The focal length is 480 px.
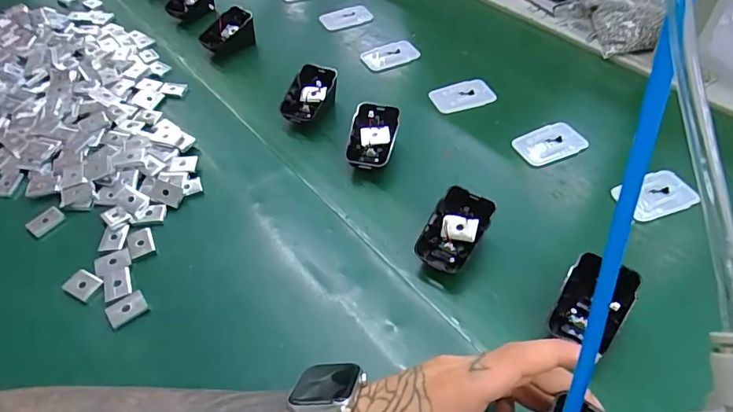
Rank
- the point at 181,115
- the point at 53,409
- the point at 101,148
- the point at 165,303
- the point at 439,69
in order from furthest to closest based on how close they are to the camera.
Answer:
1. the point at 439,69
2. the point at 181,115
3. the point at 101,148
4. the point at 165,303
5. the point at 53,409

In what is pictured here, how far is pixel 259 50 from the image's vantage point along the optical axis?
613mm

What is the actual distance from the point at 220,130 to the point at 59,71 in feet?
0.730

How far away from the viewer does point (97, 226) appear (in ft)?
1.413

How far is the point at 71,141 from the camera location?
1.618 ft

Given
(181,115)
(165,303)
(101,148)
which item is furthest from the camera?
(181,115)

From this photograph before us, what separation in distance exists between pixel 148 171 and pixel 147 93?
13.2 centimetres

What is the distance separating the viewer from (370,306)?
0.371 metres

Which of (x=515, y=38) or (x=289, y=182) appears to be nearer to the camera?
(x=289, y=182)

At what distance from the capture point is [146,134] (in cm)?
50.2

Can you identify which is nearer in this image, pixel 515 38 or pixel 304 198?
pixel 304 198

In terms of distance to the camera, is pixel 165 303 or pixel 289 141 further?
pixel 289 141

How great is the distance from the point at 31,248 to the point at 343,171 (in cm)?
28.6

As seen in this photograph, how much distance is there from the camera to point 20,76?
22.34 inches

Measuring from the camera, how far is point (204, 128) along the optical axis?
0.534 meters

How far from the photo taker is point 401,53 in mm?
599

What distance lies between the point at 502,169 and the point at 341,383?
0.279m

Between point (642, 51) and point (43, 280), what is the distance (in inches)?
26.20

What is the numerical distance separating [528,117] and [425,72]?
148mm

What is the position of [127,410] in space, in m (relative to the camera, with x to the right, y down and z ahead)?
(-0.131, 0.112, 0.264)

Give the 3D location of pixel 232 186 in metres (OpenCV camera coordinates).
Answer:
(-0.128, -0.018, 0.458)

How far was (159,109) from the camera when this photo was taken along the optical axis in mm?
541

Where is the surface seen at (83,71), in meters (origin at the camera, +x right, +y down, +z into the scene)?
(-0.334, -0.158, 0.565)
